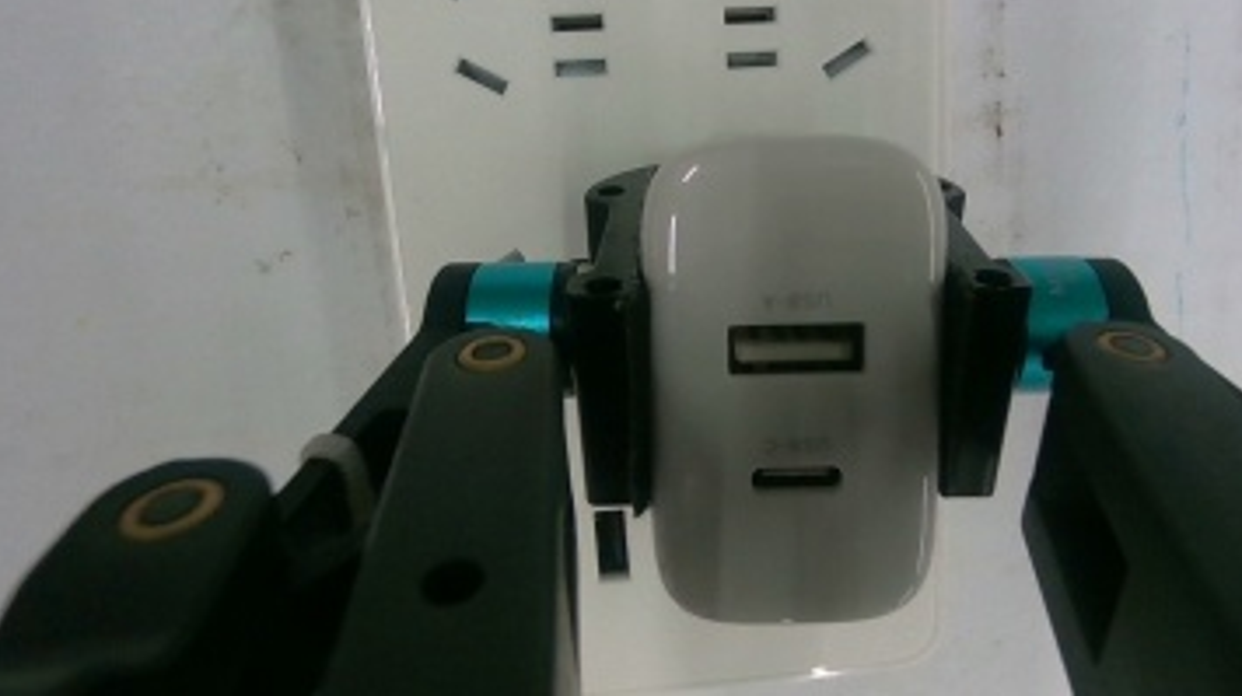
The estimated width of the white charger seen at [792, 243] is 1.3 inches.
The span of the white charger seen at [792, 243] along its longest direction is 2.3 inches.
